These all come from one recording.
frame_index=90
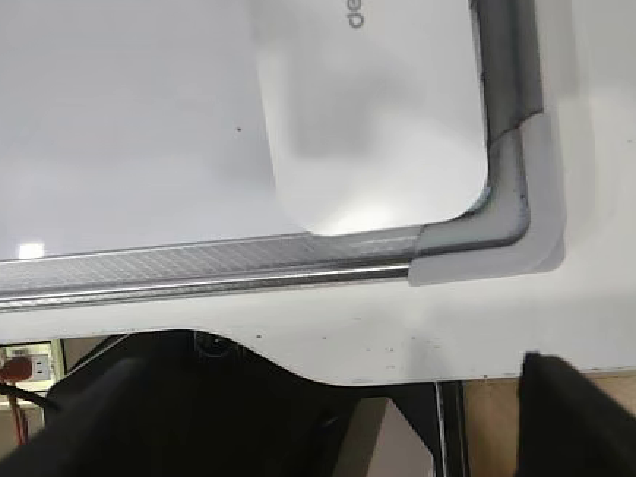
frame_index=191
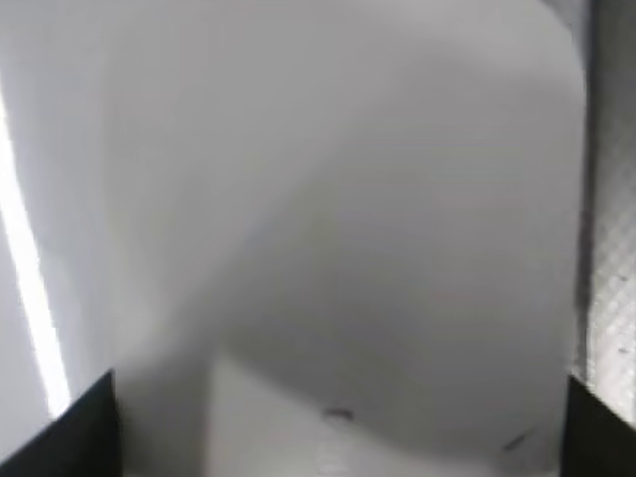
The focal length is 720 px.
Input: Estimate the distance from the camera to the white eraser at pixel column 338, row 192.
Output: 4 in
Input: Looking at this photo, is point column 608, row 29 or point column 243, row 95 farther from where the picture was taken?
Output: point column 608, row 29
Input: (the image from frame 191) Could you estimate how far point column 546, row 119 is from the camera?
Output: 4 in
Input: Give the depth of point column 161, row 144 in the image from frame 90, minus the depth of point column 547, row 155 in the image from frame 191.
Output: 6 in
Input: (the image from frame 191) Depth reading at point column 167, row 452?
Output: 4 in
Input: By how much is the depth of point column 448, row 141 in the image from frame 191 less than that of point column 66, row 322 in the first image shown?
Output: 7 in
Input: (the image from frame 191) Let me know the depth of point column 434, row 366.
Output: 4 in
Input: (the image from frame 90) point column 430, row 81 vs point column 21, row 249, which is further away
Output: point column 21, row 249
